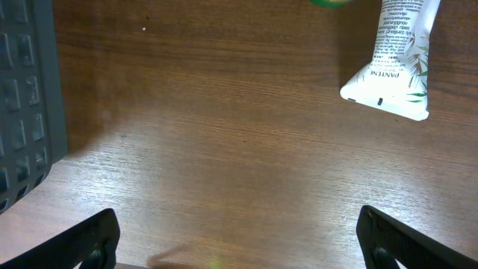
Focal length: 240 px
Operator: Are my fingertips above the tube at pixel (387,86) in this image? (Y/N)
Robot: N
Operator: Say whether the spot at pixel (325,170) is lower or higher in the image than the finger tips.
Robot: higher
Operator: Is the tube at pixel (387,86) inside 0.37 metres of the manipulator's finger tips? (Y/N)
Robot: Y
